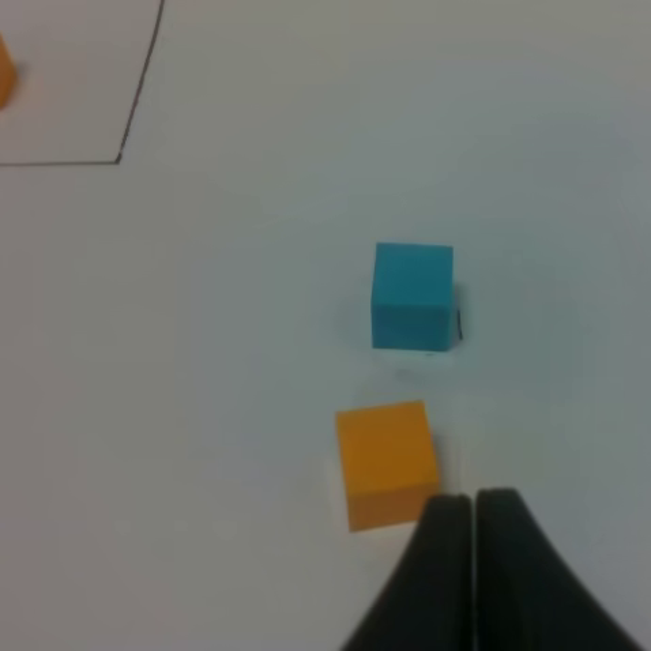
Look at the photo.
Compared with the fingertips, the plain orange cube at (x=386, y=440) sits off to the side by 0.8 in left.
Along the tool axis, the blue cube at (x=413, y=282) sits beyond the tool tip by 11.6 in.
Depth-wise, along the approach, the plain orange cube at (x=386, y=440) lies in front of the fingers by 8.7 in.
